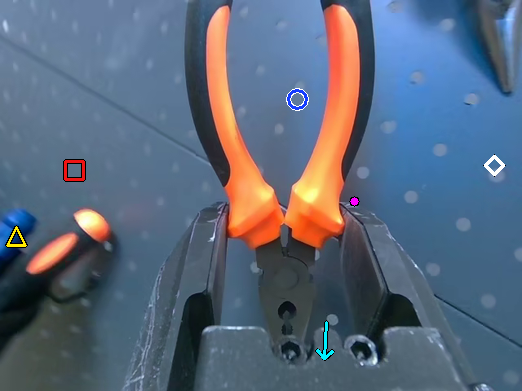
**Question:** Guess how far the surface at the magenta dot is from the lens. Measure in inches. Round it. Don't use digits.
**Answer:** Six inches.

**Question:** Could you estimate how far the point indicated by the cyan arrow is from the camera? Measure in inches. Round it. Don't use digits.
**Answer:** Three inches.

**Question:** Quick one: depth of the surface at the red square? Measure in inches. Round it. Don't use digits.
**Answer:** Nine inches.

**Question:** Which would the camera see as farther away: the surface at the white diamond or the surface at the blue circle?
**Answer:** The surface at the blue circle.

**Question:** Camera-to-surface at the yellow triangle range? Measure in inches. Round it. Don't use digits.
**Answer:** Eight inches.

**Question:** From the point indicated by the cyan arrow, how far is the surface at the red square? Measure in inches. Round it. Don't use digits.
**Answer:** Nine inches.

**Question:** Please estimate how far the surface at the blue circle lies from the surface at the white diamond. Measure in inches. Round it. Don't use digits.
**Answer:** Four inches.

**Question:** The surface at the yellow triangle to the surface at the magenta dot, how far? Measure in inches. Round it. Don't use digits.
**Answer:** Eight inches.

